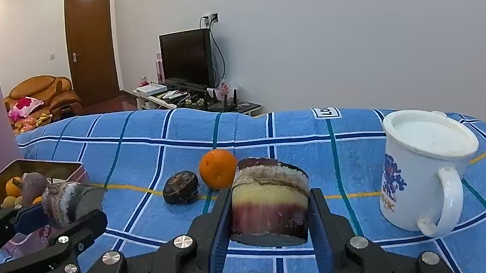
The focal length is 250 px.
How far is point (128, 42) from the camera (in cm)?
310.2
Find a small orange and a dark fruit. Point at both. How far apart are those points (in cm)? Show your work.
Small orange: at (217, 166), depth ≈ 27.2 cm
Dark fruit: at (182, 187), depth ≈ 24.9 cm
Difference in the image plane ≈ 4.2 cm
Depth difference = 27.2 - 24.9 = 2.3 cm
Straight-line distance = √(difference in the image plane² + depth difference²) = √(4.2² + 2.3²) = 4.8 cm
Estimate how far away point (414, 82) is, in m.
0.959
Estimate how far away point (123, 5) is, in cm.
295.4
